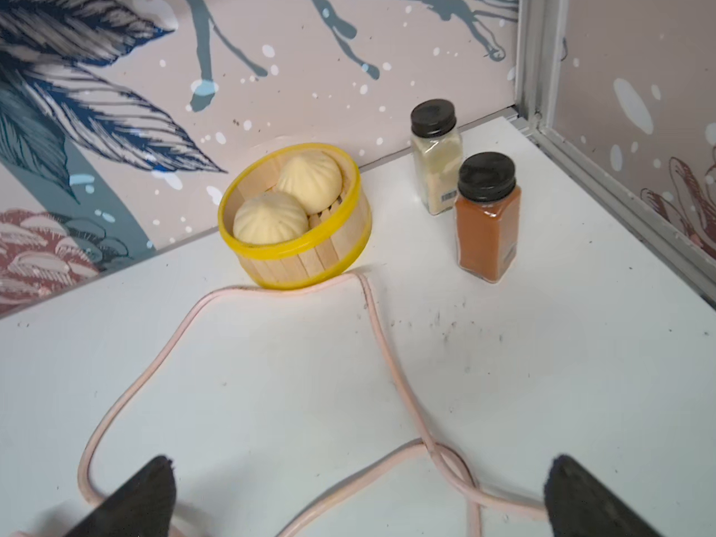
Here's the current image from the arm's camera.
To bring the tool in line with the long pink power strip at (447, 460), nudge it right.
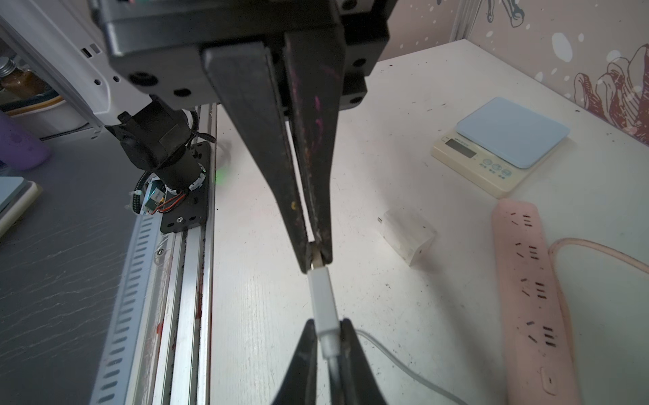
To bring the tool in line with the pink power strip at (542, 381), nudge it right.
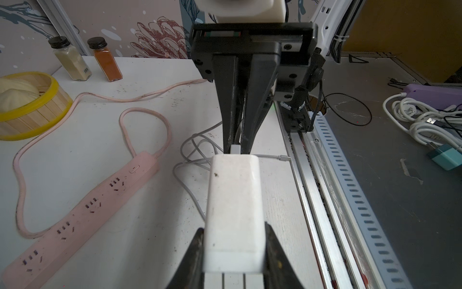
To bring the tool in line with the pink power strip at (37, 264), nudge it left.
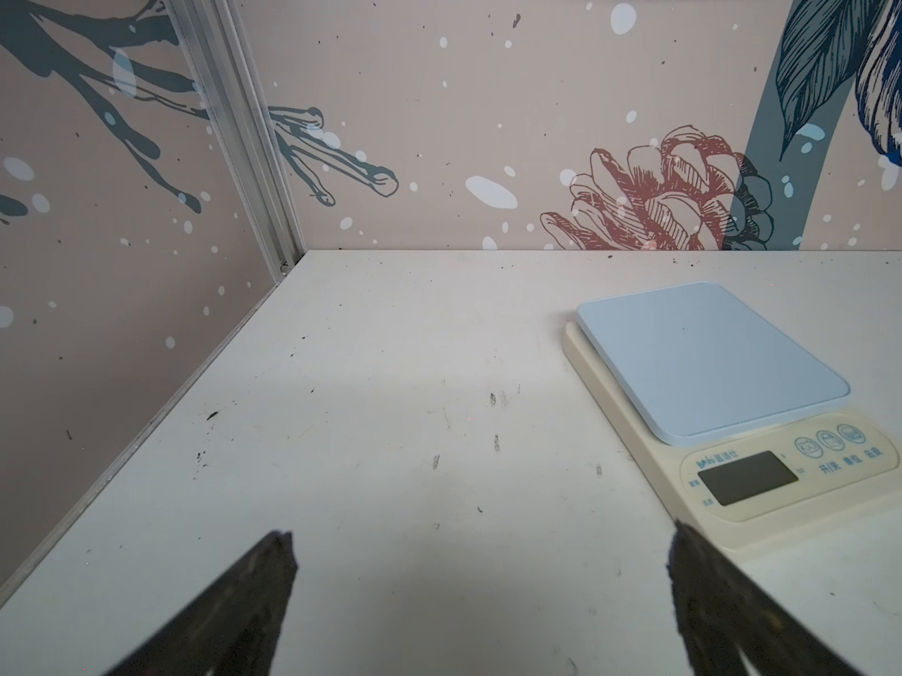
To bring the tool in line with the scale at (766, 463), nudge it right.
